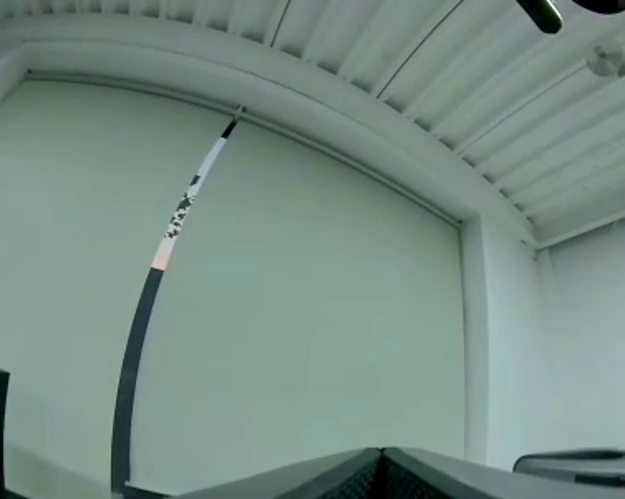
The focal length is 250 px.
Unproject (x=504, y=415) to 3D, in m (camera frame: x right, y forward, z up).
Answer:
(1.094, 0.941, -0.916)

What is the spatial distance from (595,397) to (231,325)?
2491 mm

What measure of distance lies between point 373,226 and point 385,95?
865 mm

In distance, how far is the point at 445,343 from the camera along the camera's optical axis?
1227 millimetres

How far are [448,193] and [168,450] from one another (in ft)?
6.857

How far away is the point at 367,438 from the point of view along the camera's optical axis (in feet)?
2.935

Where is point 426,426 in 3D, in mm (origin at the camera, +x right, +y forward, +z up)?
(567, 972, -903)

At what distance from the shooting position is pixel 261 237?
1208 millimetres

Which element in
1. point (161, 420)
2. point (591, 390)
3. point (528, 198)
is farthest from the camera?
point (528, 198)

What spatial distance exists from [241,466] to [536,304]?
7.599 feet

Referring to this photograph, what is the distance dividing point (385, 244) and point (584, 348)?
184.2cm

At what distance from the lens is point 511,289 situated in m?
1.429

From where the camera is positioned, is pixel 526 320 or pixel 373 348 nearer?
pixel 373 348

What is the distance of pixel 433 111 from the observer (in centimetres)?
149.9

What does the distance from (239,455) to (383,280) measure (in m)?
1.072

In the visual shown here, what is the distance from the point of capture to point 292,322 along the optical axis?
107.0 cm

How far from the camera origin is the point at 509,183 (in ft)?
5.417

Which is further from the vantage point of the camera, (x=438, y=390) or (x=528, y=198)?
(x=528, y=198)

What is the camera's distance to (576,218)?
4.896 ft

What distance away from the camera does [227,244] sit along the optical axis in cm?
115.0

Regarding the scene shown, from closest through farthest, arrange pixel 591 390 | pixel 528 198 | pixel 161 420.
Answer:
pixel 161 420, pixel 591 390, pixel 528 198

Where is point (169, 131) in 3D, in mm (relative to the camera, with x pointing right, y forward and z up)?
(-750, 1291, 636)

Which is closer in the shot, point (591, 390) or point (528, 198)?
point (591, 390)
